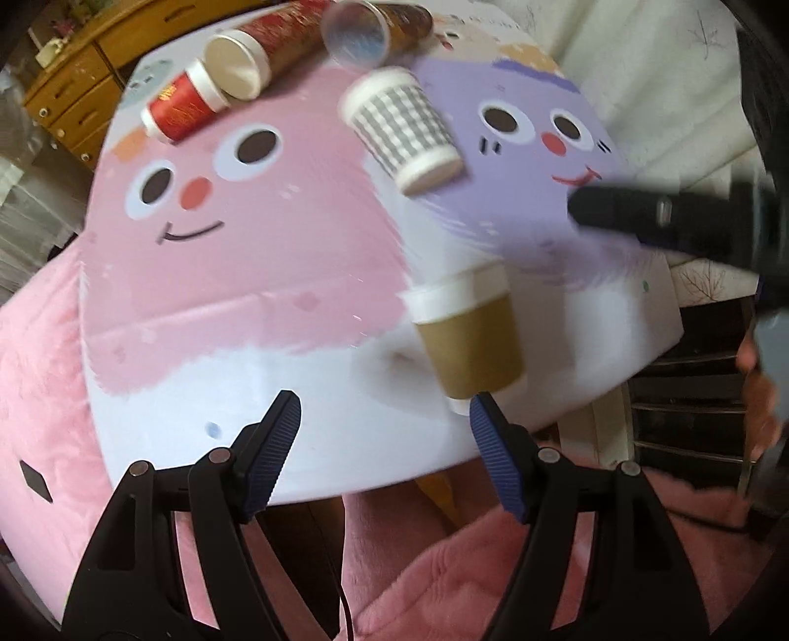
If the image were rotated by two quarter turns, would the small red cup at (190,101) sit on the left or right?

right

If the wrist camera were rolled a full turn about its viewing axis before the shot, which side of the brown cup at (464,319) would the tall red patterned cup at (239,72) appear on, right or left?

left

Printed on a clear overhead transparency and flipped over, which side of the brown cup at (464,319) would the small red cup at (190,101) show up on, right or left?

right

